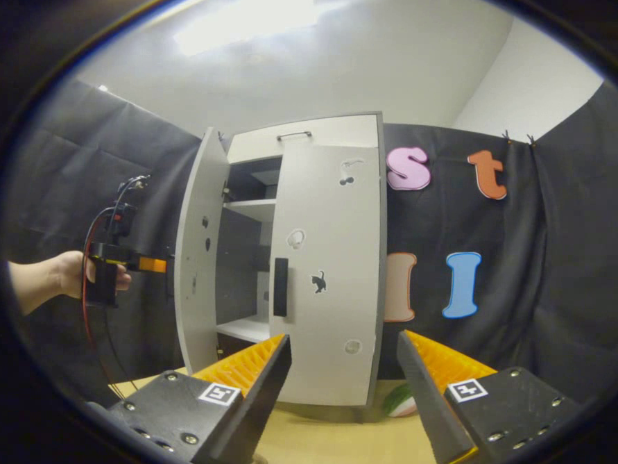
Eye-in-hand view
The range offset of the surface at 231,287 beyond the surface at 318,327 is 25.0cm.
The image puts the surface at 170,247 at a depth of 87.4cm.
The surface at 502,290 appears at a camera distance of 66.0cm.
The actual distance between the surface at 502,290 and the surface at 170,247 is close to 149.9cm.
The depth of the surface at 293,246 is 55.4cm.
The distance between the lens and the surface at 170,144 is 87.7cm.
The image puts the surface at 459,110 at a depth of 168.5cm.
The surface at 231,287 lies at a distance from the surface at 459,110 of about 275.8cm.
